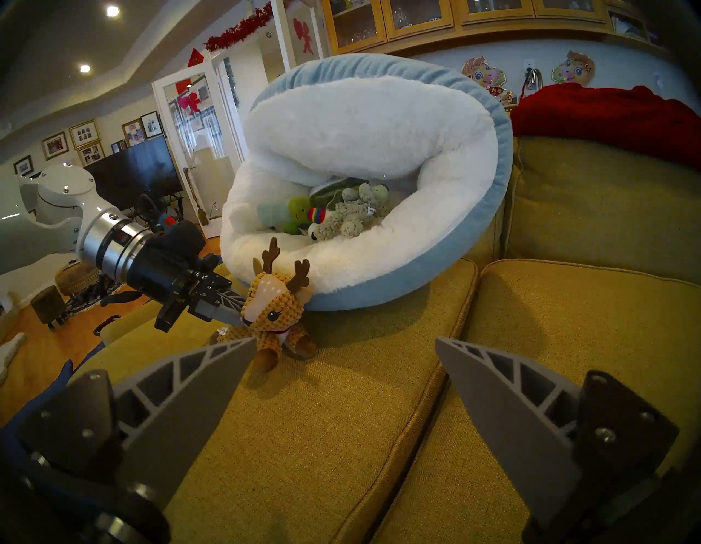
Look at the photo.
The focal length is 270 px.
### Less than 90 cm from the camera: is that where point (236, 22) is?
no

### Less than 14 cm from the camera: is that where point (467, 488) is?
no

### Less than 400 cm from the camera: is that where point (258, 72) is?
yes

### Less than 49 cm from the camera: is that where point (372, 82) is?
yes

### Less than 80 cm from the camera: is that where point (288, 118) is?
yes

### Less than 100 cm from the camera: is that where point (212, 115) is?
no

